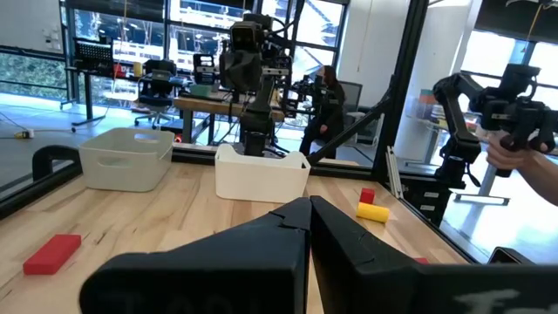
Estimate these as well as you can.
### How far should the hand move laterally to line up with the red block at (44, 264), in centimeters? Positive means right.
-28.7

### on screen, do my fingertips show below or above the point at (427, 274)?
above

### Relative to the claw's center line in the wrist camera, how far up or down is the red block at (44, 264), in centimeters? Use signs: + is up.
-17.0

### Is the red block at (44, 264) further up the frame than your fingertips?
no

